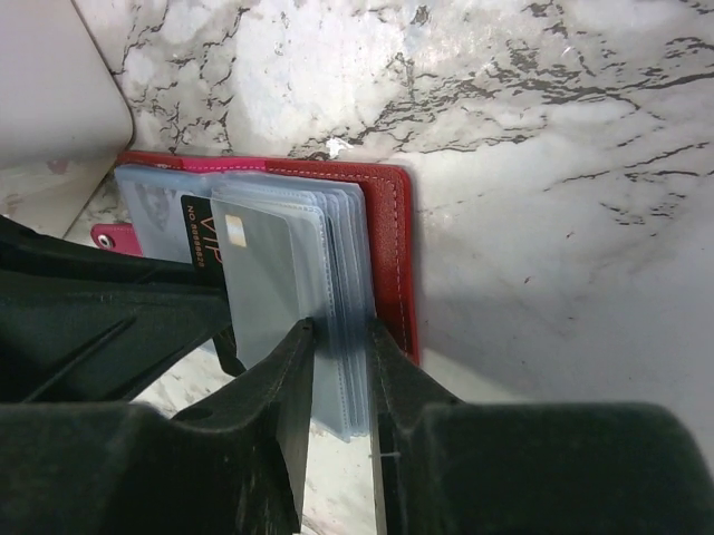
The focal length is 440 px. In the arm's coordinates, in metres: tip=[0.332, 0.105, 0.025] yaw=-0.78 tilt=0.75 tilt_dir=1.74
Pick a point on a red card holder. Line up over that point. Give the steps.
Red card holder: pixel (385, 184)
Going straight down, the gripper lands at: (343, 327)
Error right in the picture ≈ 0.012 m
Error up in the picture ≈ 0.049 m
Picture right, in the arm's axes = (cos(yaw), sin(yaw)) = (cos(-0.78), sin(-0.78)) = (0.711, -0.703)
Picture up, in the arm's axes = (-sin(yaw), cos(yaw)) = (0.703, 0.711)
Move = error right × picture right + error up × picture up = 0.012 × (0.711, -0.703) + 0.049 × (0.703, 0.711) = (0.043, 0.026) m
New position = tip + move = (0.332, 0.105) + (0.043, 0.026) = (0.375, 0.131) m
Length of the move = √(0.043² + 0.026²) = 0.050 m
Lined up before the move (within 0.02 m)? 0.050 ≥ 0.02, so no
